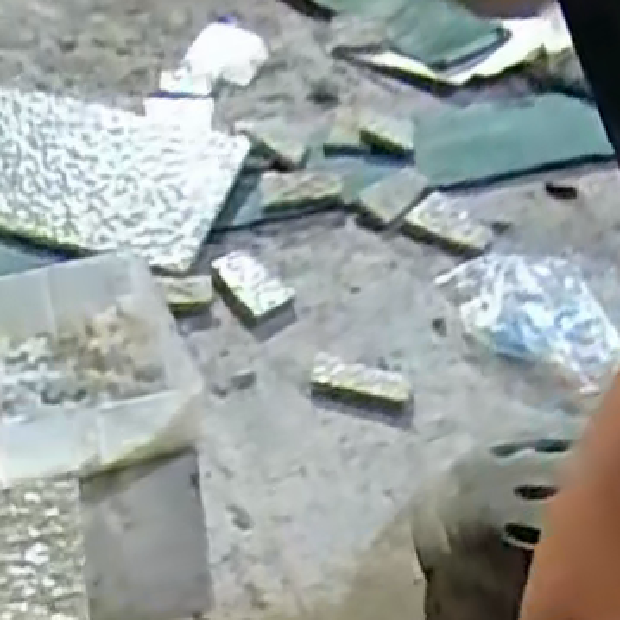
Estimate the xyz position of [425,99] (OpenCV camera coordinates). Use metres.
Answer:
(0.082, -0.151, 0.849)

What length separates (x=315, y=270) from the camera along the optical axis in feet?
2.322

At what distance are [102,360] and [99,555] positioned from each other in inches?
4.59

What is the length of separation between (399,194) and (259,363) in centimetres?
18.2

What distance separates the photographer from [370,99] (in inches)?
33.13

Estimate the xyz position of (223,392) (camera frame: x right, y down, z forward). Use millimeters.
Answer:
(-46, 44, 623)

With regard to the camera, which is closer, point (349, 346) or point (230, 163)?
point (349, 346)

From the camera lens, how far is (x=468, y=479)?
0.541m

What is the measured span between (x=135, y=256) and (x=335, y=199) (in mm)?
147

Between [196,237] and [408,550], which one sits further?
[196,237]

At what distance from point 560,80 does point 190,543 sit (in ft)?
1.612

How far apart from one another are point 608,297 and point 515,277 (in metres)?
0.059

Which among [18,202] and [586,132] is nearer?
[18,202]

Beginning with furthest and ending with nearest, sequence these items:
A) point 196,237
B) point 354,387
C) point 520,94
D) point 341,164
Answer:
point 520,94
point 341,164
point 196,237
point 354,387

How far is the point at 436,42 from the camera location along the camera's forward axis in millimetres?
897

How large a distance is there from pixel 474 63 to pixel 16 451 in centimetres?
49.0

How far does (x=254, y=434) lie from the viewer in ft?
2.011

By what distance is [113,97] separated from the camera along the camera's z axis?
0.819 meters

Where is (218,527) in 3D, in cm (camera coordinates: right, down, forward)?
(-4.4, 10.5, 56.0)

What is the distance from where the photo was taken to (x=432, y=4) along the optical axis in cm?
93.5

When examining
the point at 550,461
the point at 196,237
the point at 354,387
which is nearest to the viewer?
the point at 550,461

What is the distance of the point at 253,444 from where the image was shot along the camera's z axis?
1.996ft

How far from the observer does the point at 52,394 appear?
1.980 ft
